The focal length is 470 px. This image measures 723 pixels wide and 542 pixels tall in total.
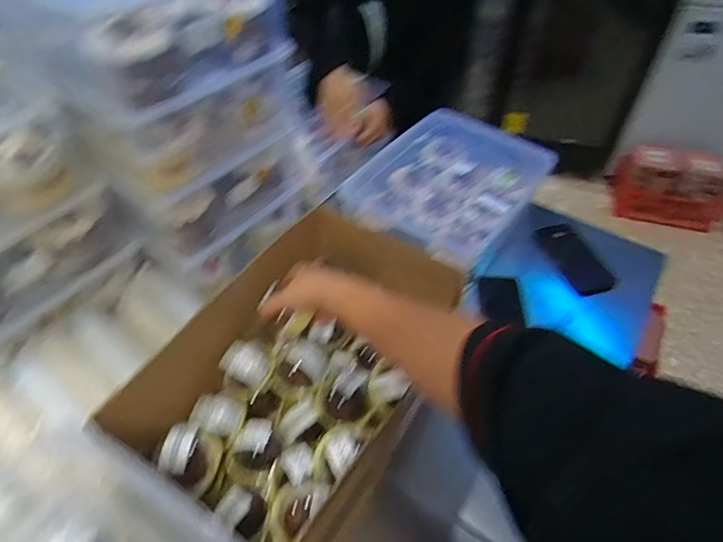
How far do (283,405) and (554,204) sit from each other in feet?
7.580

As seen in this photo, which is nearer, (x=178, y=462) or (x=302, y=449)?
(x=178, y=462)

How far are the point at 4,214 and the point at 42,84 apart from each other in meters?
0.174

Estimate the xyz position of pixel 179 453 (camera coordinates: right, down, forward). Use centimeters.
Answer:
(-20.2, 20.3, 53.2)

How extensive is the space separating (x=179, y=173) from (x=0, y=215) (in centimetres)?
22.3

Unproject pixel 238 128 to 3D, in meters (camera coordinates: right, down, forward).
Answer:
(-0.188, -0.218, 0.719)

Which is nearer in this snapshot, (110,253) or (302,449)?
(302,449)

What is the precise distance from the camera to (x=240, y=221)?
0.818 metres

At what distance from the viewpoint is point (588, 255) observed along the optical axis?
0.970 metres

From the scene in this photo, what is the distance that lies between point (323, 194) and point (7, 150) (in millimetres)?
574

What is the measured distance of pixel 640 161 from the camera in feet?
7.519

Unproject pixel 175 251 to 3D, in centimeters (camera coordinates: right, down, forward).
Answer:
(-29.1, -3.1, 74.2)

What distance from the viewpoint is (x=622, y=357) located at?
1.205 meters

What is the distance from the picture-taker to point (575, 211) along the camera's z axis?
2.577 m

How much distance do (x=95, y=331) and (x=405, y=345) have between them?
1.592ft

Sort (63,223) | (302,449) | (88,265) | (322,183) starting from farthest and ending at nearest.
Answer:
(322,183) > (88,265) > (63,223) > (302,449)

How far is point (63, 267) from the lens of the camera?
723 mm

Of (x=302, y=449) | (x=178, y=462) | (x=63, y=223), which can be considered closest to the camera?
(x=178, y=462)

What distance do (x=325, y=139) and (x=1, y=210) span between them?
23.04 inches

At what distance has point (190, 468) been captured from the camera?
56.2cm

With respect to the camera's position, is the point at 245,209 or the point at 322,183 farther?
the point at 322,183

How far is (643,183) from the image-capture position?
232.3cm

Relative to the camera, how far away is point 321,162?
1.015 m
